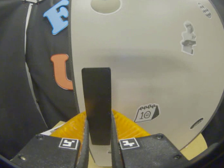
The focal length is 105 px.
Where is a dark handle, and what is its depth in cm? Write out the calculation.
Position in the image: (97, 98)
Edges: (85, 107), (111, 106)
Span in the image = sqrt((111 - 85)^2 + (107 - 106)^2) = 26 px
Physical span: about 3.0 cm
Depth = focal length * physical span / span in the image = 105 * 3.0 / 26 = 12.1 cm
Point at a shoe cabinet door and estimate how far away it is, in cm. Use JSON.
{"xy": [146, 59], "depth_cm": 13.4}
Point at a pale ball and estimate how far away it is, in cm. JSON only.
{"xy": [105, 3], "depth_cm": 12.5}
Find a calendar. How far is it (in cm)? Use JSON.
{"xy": [146, 112], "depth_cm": 15.0}
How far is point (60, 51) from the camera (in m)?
0.73
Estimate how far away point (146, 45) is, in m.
0.13
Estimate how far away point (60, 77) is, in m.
0.72
